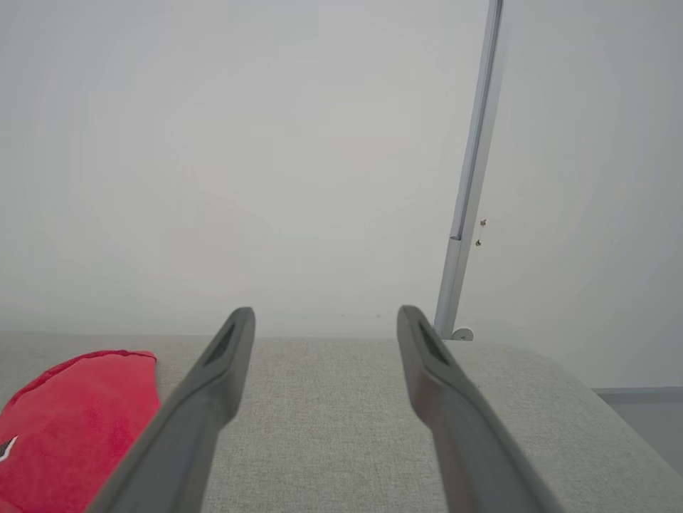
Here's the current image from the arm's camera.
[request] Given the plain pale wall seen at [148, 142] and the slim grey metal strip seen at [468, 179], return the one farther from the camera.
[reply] Looks like the slim grey metal strip.
